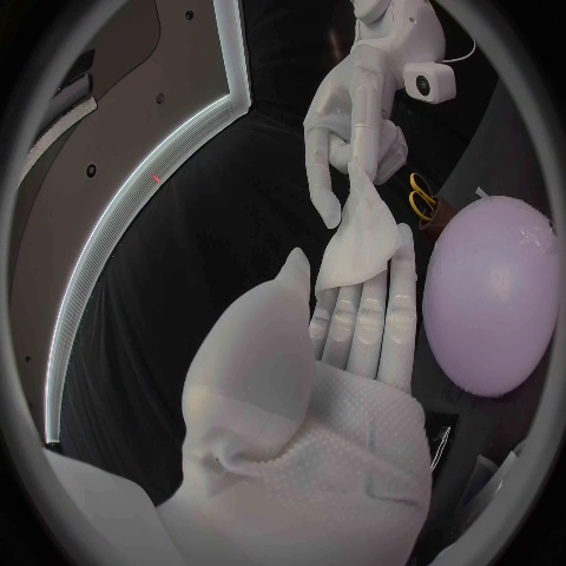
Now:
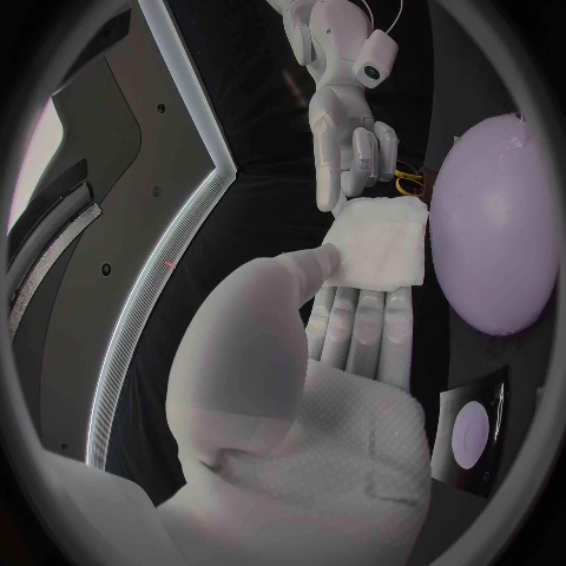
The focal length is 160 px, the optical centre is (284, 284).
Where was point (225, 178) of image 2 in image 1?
[237, 108]
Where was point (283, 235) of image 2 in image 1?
[281, 188]
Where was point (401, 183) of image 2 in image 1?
[415, 197]
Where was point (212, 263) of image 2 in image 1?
[202, 191]
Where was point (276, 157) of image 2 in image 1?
[295, 108]
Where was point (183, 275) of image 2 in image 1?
[169, 194]
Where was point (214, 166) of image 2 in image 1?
[228, 92]
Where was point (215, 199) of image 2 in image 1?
[220, 126]
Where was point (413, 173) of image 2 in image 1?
[428, 195]
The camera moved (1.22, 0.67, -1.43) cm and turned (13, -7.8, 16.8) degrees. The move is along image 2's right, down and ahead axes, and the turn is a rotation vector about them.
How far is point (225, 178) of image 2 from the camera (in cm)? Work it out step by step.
Match in image 1: (237, 108)
Lens distortion: too large to triangulate
Depth by eye ≈ 134.4 cm
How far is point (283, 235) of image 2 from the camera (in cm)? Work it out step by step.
Match in image 1: (281, 188)
Lens distortion: too large to triangulate
Depth by eye ≈ 86.6 cm
